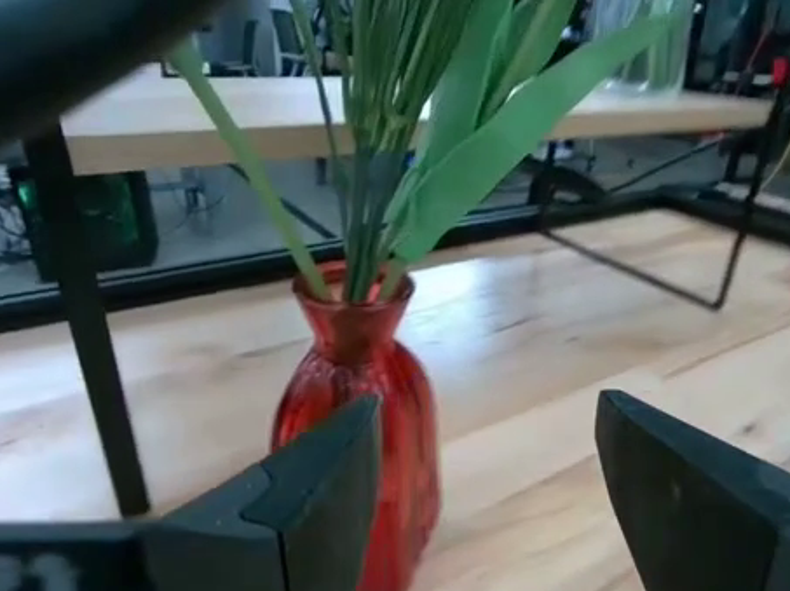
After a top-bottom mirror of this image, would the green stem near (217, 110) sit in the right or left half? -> left
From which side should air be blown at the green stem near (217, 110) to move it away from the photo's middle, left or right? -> right
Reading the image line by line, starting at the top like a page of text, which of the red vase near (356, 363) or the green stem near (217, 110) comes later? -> the red vase
